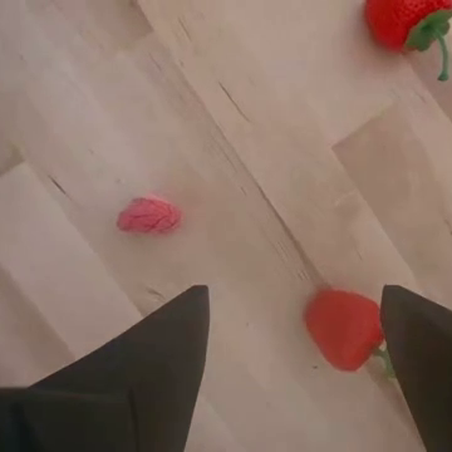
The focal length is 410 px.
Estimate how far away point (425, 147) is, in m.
0.24
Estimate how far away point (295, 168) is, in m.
0.23
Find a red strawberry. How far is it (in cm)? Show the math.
Position in the image: (343, 329)
Edges: (345, 371), (355, 292)
Apparent size = √((355 - 345)² + (371 - 292)²) = 80 px
Actual size ≈ 4.1 cm
Depth = focal length · actual size / apparent size = 410 · 4.1 / 80 = 21.0 cm
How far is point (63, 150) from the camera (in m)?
0.21
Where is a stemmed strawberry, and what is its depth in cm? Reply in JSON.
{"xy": [409, 20], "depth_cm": 20.3}
